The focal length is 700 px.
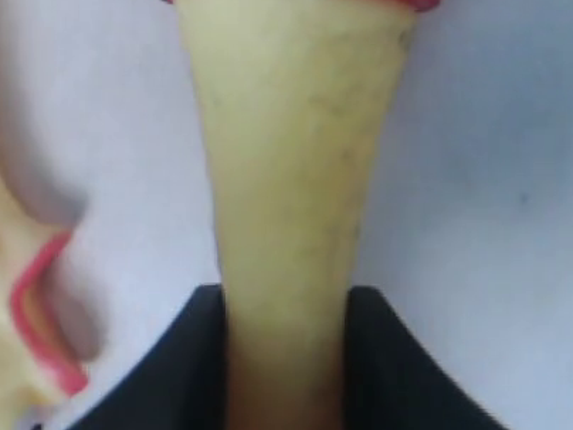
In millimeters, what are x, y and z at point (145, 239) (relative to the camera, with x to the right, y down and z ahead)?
(-32, 5, 160)

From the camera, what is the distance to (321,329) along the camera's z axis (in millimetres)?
98

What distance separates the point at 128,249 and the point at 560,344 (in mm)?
95

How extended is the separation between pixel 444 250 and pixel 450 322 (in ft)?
0.049

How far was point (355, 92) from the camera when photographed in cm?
8.7

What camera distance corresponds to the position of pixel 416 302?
0.151 metres

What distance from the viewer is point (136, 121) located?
15.9 centimetres

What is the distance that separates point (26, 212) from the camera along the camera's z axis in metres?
0.157

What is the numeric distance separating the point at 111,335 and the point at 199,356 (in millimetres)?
80

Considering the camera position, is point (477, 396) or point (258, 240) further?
point (477, 396)

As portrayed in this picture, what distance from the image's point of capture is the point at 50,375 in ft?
0.493

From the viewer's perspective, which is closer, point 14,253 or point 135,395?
point 135,395

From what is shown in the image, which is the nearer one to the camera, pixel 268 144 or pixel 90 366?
pixel 268 144

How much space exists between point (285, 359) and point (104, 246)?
0.077 metres

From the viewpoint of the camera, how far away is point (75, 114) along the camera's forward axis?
0.162m

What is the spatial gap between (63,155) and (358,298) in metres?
0.089

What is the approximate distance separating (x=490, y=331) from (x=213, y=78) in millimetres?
90

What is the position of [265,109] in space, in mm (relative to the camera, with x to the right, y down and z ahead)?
(-3, -13, 86)

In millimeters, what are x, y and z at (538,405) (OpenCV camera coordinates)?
(51, 38, 148)

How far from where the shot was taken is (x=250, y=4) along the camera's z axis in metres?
0.081

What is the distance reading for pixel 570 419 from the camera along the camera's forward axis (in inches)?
5.77
